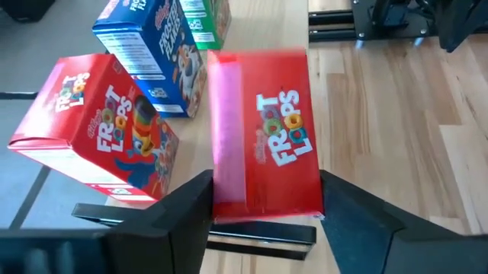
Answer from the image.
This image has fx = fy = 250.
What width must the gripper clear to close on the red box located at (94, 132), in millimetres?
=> 83 mm.
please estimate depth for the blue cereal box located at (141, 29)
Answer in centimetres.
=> 17.7 cm.
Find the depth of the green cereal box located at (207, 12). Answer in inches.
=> 11.0 in.
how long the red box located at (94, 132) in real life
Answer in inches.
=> 4.7 in.
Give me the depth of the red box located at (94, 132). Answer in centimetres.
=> 14.7 cm.
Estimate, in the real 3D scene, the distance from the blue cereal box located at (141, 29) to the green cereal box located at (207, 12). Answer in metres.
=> 0.126 m.
